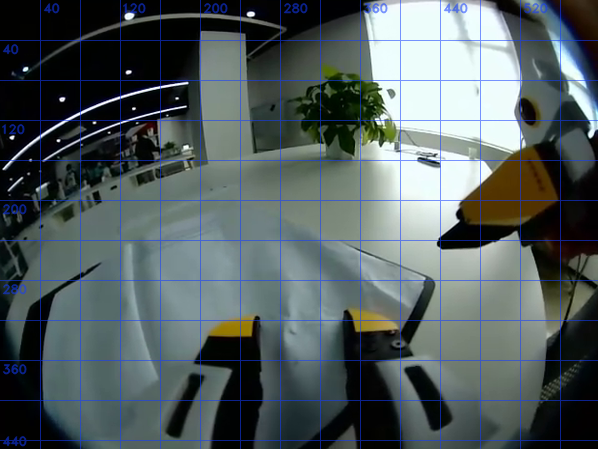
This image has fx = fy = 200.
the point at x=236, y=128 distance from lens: 2555mm
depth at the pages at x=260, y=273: 162mm
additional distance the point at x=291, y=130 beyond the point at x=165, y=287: 2769mm
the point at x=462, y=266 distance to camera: 154mm
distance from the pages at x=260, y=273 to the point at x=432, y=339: 141mm
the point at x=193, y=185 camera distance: 528mm
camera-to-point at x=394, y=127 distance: 678mm
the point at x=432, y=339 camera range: 98mm
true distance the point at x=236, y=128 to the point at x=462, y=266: 2975mm
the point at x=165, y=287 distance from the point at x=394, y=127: 855mm
